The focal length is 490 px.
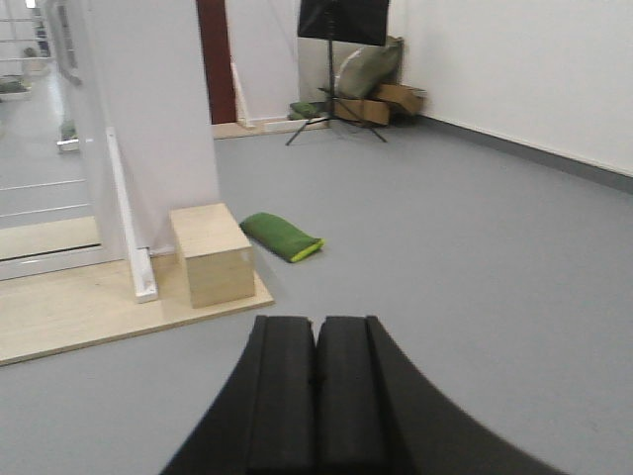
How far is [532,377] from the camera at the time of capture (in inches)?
54.99

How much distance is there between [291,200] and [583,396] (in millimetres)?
1810

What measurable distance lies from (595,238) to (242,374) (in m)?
2.454

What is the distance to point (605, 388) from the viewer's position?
1349 millimetres

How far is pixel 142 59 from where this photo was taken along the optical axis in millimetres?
1896

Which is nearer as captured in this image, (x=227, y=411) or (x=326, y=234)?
(x=227, y=411)

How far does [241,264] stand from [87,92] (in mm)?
871

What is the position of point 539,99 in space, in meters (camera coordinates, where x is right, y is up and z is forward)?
(1.435, 0.800, 3.197)

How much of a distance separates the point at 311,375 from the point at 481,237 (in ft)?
7.425

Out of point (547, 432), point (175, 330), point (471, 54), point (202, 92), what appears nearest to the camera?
point (547, 432)

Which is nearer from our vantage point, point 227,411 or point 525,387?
point 227,411

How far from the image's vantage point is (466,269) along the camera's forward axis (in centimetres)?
198.0

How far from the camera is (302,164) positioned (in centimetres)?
348.8

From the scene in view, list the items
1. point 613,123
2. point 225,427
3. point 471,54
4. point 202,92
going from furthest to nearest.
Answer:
point 471,54
point 613,123
point 202,92
point 225,427

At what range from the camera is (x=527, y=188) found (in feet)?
9.340

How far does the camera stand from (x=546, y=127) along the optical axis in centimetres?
318.0

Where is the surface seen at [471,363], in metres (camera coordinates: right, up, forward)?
(0.452, -0.413, 1.452)

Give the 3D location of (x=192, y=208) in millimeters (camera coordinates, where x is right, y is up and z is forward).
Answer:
(-534, 64, 2104)

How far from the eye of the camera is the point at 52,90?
1.813m

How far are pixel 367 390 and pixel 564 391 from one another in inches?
57.43

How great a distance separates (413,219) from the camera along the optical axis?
2.481m

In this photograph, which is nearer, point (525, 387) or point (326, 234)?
point (525, 387)

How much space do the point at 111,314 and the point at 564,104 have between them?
2.789 metres
